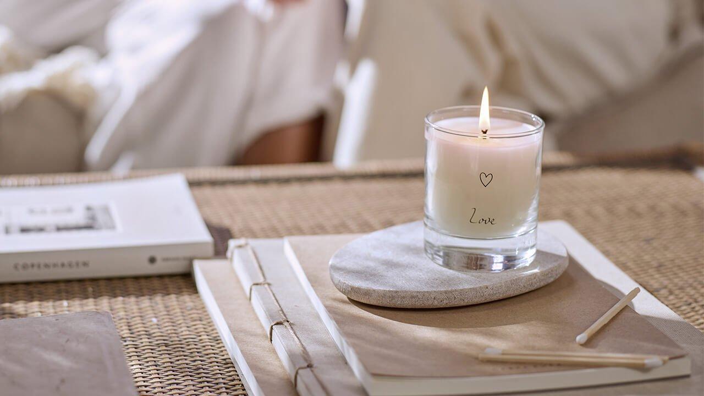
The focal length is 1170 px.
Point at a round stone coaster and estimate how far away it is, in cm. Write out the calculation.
Position in the image: (427, 280)
Opposite edges: (330, 270), (558, 274)
Span in the image = sqrt((558 - 330)^2 + (274 - 270)^2) = 228 px
Physical span: about 14.8 cm
Distance from the camera = focal length * physical span / span in the image = 1170 * 14.8 / 228 = 75.9 cm
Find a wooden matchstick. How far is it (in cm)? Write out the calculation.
Position in the image: (573, 361)
Opposite edges: (478, 356), (663, 363)
Span in the image = sqrt((663 - 478)^2 + (363 - 356)^2) = 185 px
Physical span: about 10.6 cm
Distance from the camera = focal length * physical span / span in the image = 1170 * 10.6 / 185 = 67.0 cm
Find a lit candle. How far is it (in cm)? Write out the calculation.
Position in the image: (483, 171)
Opposite edges: (482, 238), (484, 88)
Span in the image = sqrt((484 - 482)^2 + (238 - 88)^2) = 150 px
Physical span: about 9.7 cm
Distance from the camera = focal length * physical span / span in the image = 1170 * 9.7 / 150 = 75.7 cm
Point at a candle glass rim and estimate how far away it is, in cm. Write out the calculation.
Position in the image: (480, 135)
Opposite edges: (425, 119), (543, 125)
Span in the image = sqrt((543 - 425)^2 + (125 - 119)^2) = 118 px
Physical span: about 7.8 cm
Distance from the camera = focal length * physical span / span in the image = 1170 * 7.8 / 118 = 77.3 cm
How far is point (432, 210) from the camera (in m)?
0.775
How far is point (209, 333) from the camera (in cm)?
78.7
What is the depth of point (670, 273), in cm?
88.1
